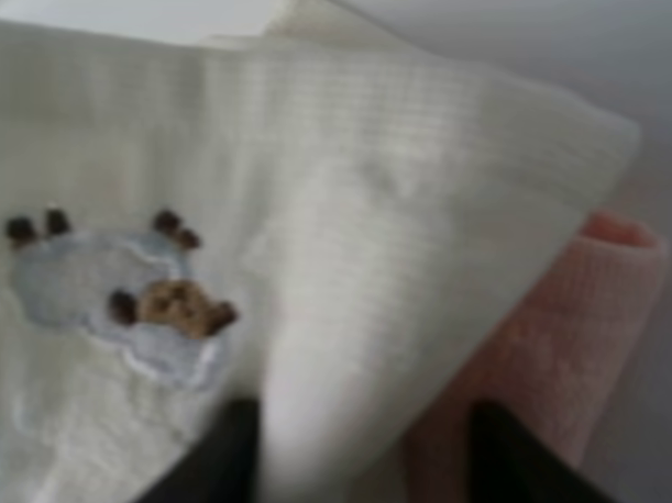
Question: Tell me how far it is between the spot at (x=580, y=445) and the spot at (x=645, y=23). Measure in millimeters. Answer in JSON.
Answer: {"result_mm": 78}

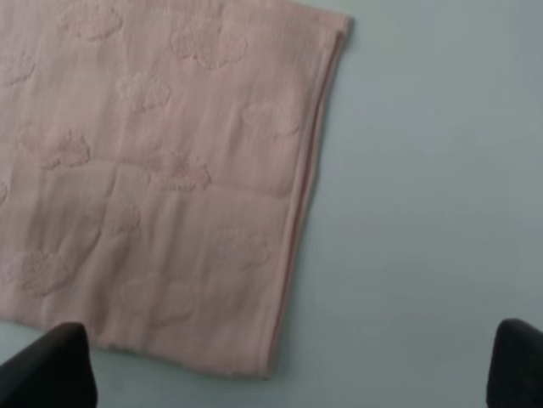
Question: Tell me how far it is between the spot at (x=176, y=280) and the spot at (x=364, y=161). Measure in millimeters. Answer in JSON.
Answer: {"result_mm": 151}

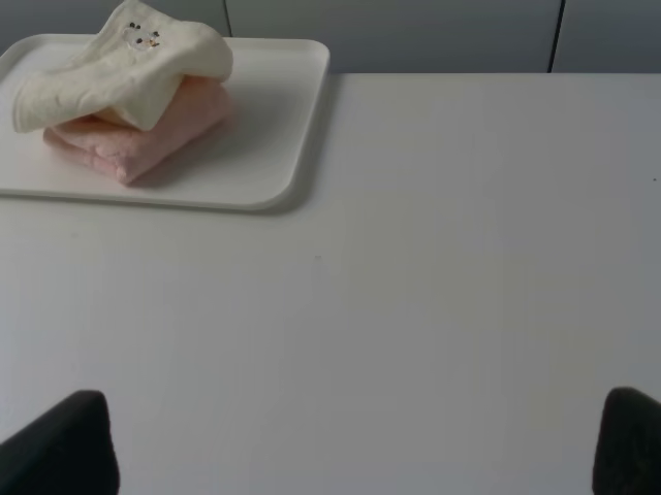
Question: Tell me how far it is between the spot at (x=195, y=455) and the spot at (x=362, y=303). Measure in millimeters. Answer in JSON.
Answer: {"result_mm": 154}

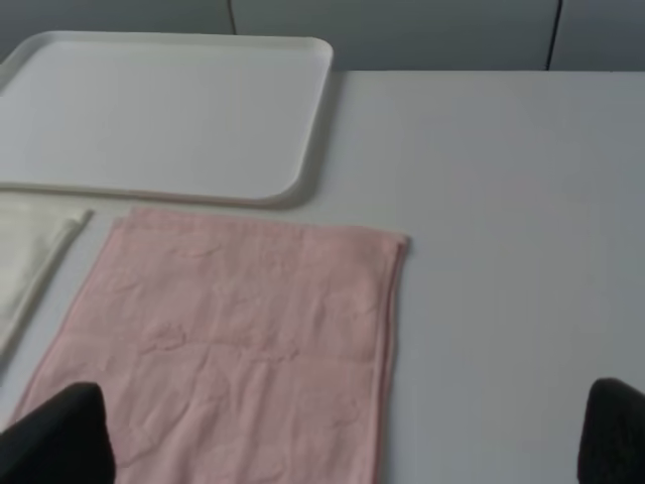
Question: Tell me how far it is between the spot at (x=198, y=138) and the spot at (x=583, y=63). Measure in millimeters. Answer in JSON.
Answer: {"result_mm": 442}

